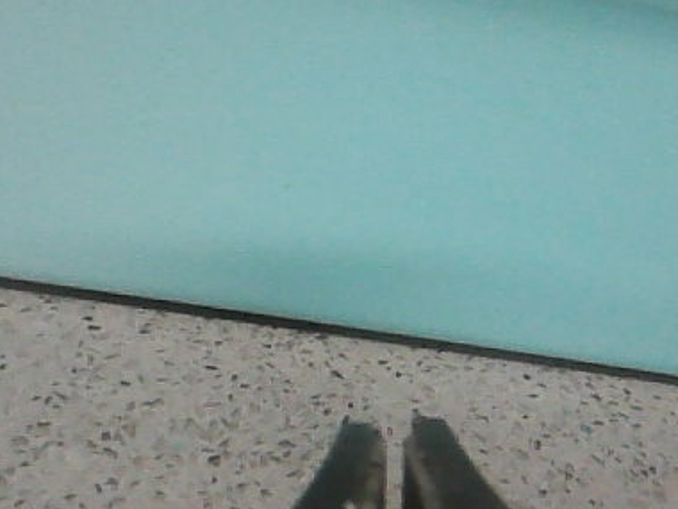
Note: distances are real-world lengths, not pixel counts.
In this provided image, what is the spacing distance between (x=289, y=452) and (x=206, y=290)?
42mm

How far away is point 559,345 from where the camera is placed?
0.661 feet

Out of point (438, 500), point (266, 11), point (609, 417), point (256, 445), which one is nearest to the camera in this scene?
point (438, 500)

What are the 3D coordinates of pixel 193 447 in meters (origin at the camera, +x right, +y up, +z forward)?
(-0.028, -0.037, 0.171)

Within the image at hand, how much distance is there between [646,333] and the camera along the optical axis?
0.648 ft

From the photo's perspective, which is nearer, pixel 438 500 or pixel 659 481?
pixel 438 500

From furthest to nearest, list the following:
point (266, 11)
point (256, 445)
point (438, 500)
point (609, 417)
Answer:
point (609, 417), point (256, 445), point (266, 11), point (438, 500)

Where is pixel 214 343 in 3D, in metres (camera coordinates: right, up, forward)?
(-0.027, -0.020, 0.195)

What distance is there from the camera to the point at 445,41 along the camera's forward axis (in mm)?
152

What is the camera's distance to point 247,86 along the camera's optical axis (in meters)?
0.16

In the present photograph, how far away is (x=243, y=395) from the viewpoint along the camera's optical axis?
0.18 meters

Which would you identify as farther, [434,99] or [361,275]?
[361,275]

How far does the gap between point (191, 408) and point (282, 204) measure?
4.5 cm

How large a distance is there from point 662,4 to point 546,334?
0.08 metres

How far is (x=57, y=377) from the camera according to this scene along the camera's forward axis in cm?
18.0

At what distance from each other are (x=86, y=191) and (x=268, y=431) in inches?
2.34

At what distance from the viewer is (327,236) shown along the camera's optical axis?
0.18m

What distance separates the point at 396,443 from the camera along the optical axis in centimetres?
10.6

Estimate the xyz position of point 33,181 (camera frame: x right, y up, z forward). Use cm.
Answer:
(-5.9, 1.4, 17.6)

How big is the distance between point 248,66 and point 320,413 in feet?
0.24

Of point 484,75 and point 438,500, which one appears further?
point 484,75

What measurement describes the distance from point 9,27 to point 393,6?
6.5 centimetres

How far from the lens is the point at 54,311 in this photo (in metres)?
0.19
